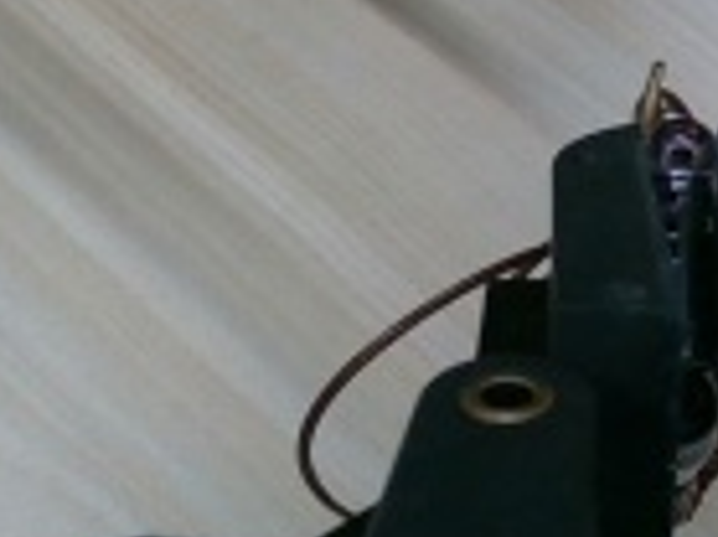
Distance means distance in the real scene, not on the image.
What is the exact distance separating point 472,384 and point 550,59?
17.1cm

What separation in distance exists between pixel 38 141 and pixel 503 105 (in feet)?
0.32

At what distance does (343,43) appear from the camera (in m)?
0.24

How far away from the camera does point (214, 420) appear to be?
0.23 metres

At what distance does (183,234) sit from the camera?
0.778 feet

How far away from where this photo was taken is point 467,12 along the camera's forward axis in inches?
9.44

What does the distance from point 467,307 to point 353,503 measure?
4.2cm

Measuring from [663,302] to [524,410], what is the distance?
0.01 meters

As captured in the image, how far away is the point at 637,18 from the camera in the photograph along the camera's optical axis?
0.762 ft

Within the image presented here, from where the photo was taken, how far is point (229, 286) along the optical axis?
232 mm

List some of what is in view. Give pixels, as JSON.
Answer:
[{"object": "small trinket", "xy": [674, 147]}]

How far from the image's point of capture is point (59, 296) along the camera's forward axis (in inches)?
9.39

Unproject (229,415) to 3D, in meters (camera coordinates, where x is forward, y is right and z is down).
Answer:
(0.225, -0.023, 0.027)

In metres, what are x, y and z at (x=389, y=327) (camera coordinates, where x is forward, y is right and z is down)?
(0.224, 0.007, 0.011)

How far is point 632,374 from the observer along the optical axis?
0.253 feet

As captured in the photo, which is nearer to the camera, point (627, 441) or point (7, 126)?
point (627, 441)
